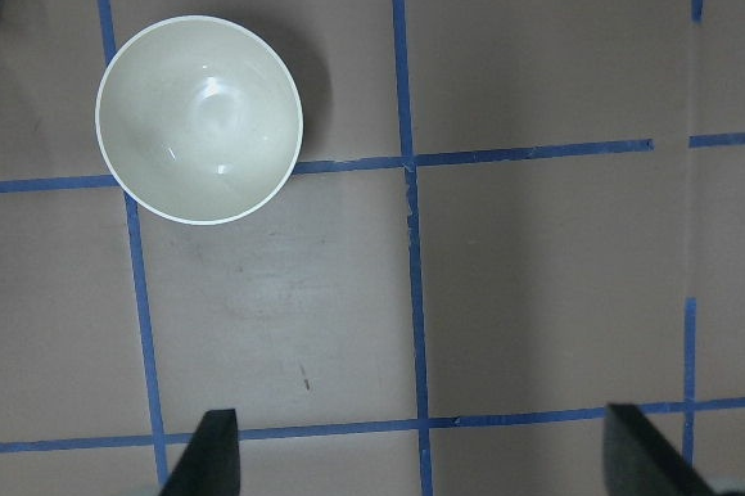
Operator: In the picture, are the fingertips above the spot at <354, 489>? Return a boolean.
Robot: true
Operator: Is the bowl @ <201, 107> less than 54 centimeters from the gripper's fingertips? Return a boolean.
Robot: true
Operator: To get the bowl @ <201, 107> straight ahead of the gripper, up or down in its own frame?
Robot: up
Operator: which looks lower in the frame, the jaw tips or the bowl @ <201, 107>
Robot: the jaw tips
